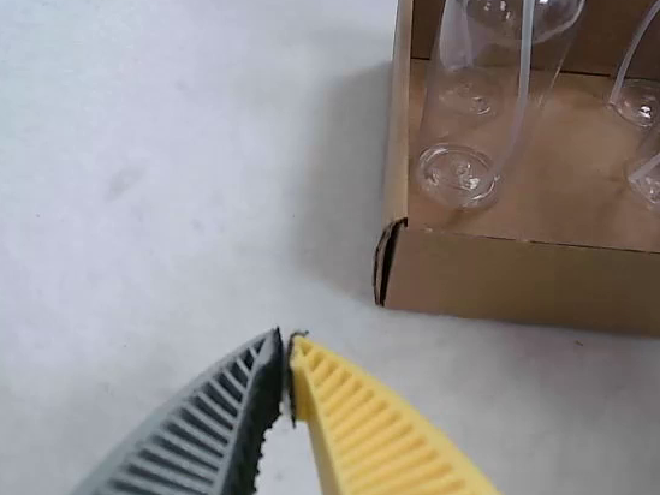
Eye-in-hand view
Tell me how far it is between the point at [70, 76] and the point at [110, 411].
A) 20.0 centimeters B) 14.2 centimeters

A

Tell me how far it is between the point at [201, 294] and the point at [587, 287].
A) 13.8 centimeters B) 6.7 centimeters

A

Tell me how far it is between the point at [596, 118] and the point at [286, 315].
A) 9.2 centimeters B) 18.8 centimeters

B

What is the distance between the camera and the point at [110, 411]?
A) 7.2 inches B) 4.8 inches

A

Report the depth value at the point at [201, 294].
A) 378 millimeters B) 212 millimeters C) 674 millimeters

B

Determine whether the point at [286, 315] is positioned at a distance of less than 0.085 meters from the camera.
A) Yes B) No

B

